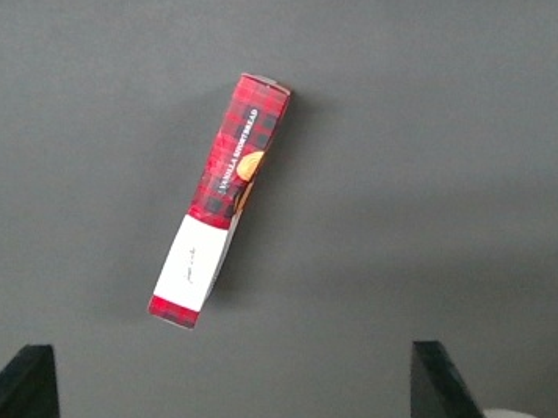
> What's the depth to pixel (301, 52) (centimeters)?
53.4cm from the camera.
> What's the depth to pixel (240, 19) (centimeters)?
53.0cm from the camera.
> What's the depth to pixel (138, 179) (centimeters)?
56.4cm from the camera.
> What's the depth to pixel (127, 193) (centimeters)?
56.7cm from the camera.
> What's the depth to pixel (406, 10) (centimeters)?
52.5cm from the camera.
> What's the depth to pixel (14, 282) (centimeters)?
58.7cm from the camera.
